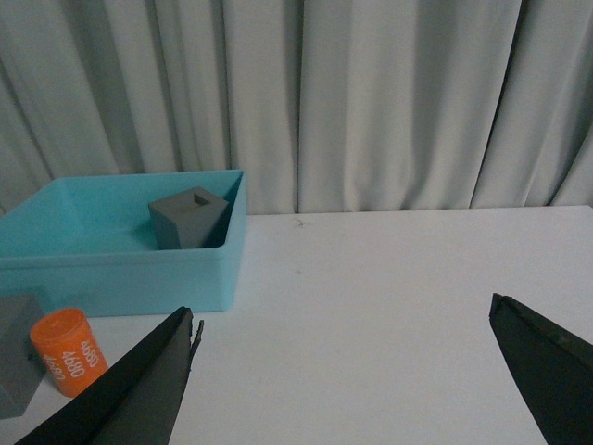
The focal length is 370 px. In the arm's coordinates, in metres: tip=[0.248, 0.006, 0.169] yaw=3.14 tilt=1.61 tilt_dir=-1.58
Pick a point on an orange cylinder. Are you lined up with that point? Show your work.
Orange cylinder: at (62, 337)
Where the gripper would land if it went straight down: below the picture
Offset right in the picture ≈ -0.237 m
Offset up in the picture ≈ 0.184 m
Picture right, in the arm's axes = (cos(yaw), sin(yaw)) = (cos(3.14), sin(3.14)) = (-1.000, 0.002)
Picture up, in the arm's axes = (-sin(yaw), cos(yaw)) = (-0.002, -1.000)
Move = offset right · picture right + offset up · picture up = -0.237 · (-1.000, 0.002) + 0.184 · (-0.002, -1.000) = (0.237, -0.184) m
Target = tip + move = (0.248, 0.006) + (0.237, -0.184) = (0.485, -0.178) m
Distance to move = √(0.237² + (-0.184)²) = 0.300 m
Lined up (within 0.02 m)? 0.300 ≥ 0.02, so no
